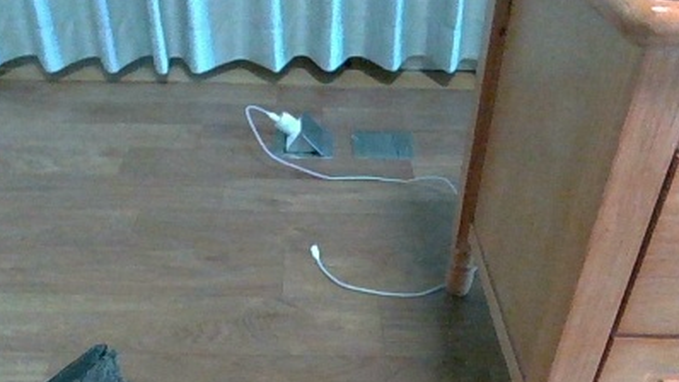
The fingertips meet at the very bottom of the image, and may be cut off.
- the dresser seen at (669, 188) horizontal side vs hand: right
- camera-to-dresser seen at (669, 188) distance (centimeters): 43.9
